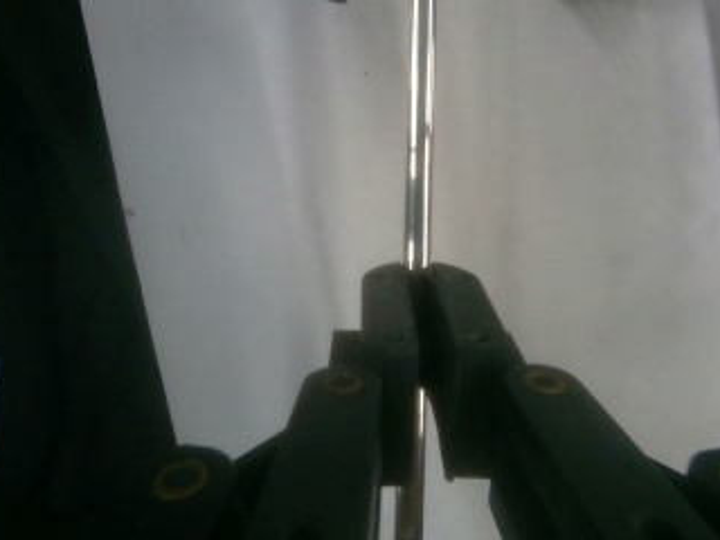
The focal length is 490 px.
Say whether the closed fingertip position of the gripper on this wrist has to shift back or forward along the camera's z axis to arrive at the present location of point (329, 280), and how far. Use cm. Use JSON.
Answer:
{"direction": "forward", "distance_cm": 6.2}

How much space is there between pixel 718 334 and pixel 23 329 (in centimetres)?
28.3

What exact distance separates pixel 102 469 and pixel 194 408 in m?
0.105

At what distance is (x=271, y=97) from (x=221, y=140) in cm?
2.3

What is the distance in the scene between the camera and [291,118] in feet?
0.560

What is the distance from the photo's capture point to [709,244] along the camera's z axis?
18.1cm

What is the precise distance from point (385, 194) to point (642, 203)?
9.6cm

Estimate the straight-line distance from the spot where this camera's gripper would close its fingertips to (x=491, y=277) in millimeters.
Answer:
74

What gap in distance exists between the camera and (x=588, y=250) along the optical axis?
17.8 cm

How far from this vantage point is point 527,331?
7.02 inches

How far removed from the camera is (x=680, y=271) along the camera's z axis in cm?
18.0

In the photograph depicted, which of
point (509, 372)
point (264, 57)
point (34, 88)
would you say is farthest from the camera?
point (34, 88)

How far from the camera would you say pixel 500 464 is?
70 millimetres

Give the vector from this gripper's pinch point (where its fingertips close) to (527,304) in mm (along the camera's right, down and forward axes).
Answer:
(50, 6, 66)

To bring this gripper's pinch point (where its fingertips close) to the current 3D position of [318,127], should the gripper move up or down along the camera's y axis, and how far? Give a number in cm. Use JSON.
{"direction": "up", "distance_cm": 5.7}

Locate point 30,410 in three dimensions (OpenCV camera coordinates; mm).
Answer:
(-144, 62, 216)

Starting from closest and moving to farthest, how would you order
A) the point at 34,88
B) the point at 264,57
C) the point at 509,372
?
the point at 509,372, the point at 264,57, the point at 34,88

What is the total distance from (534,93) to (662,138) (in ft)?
0.170

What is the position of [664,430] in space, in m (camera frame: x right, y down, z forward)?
(0.117, 0.062, 0.183)

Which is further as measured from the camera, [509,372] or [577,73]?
[577,73]

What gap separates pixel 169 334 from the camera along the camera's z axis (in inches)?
6.75

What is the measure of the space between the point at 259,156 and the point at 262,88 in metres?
0.023

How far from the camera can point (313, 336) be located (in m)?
0.174

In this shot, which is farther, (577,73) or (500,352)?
(577,73)

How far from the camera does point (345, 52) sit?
0.561 ft

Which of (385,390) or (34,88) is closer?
(385,390)

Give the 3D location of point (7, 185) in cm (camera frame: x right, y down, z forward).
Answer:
(-14.5, -3.5, 20.5)
